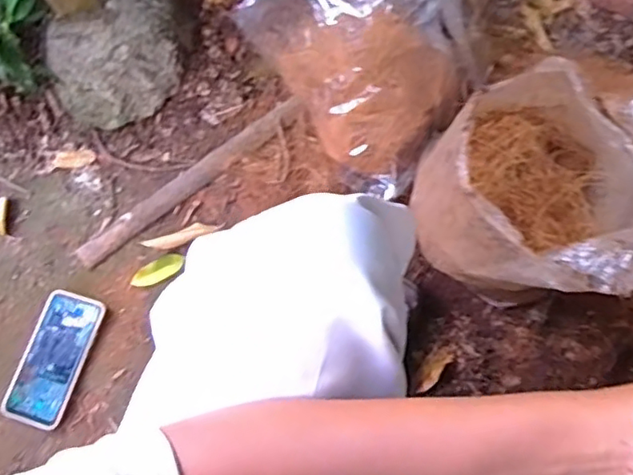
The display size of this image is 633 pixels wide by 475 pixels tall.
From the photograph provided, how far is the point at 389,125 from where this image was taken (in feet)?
2.67

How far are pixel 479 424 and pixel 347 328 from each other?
8.7 centimetres

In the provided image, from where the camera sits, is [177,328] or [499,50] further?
[499,50]

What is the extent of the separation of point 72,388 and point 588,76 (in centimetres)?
87.1

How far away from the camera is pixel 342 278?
13.94 inches

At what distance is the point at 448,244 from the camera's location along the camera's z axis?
2.182ft

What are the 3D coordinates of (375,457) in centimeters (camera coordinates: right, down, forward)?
(3.1, 11.6, 32.1)

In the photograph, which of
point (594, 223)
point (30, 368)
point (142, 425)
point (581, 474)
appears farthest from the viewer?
point (30, 368)

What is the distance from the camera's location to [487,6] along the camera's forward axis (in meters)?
0.99

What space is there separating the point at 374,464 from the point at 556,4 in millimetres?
885

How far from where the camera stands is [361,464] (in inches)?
12.61

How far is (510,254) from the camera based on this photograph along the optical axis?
61.9 cm

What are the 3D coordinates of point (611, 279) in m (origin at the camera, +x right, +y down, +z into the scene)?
(0.277, 0.040, 0.571)

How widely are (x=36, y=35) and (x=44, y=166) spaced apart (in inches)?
7.24

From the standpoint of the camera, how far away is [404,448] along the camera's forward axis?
1.054 feet

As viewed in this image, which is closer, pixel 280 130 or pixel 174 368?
pixel 174 368

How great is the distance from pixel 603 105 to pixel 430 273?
0.32 meters

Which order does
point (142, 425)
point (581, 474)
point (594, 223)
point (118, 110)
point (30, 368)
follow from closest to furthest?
point (581, 474), point (142, 425), point (594, 223), point (30, 368), point (118, 110)

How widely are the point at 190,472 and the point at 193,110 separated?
70.0 centimetres

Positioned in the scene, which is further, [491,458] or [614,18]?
[614,18]

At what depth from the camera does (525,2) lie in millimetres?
981

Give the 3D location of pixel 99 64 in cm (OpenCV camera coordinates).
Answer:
(-30.0, -23.9, 85.1)

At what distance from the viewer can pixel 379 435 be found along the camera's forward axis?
32.6 centimetres
